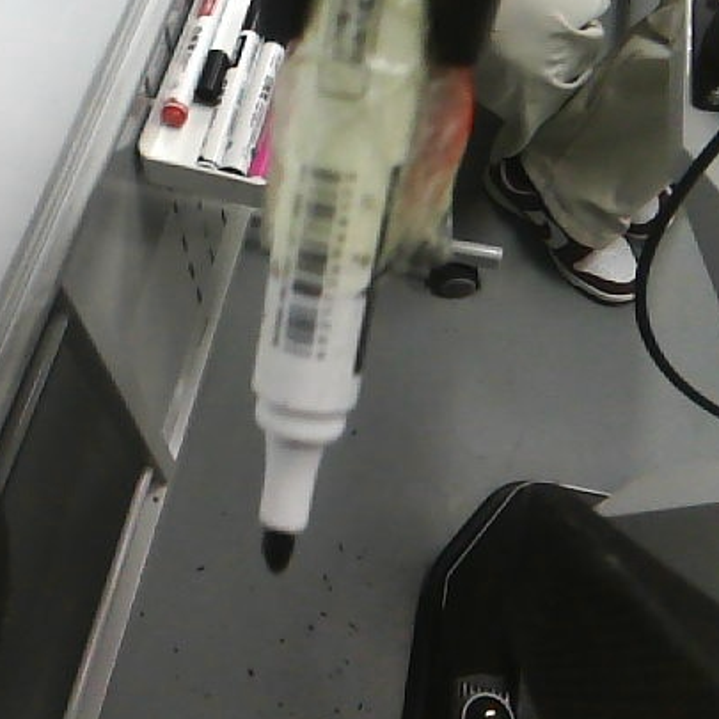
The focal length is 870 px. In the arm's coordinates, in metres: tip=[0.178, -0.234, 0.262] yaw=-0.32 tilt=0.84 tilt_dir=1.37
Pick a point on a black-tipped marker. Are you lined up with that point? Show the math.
Black-tipped marker: pixel (279, 544)
Where the gripper would land if lowered vertically: (262, 547)
Error right in the picture ≈ 0.001 m
Error up in the picture ≈ 0.003 m
Picture right, in the arm's axes = (cos(yaw), sin(yaw)) = (cos(-0.32), sin(-0.32)) = (0.949, -0.315)
Picture up, in the arm's axes = (-sin(yaw), cos(yaw)) = (0.315, 0.949)
Move = error right · picture right + error up · picture up = 0.001 · (0.949, -0.315) + 0.003 · (0.315, 0.949) = (0.002, 0.003) m
New position = tip + move = (0.178, -0.234) + (0.002, 0.003) = (0.180, -0.231) m
Distance to move = √(0.002² + 0.003²) = 0.004 m
Lined up (within 0.02 m)? 0.004 < 0.02, so yes
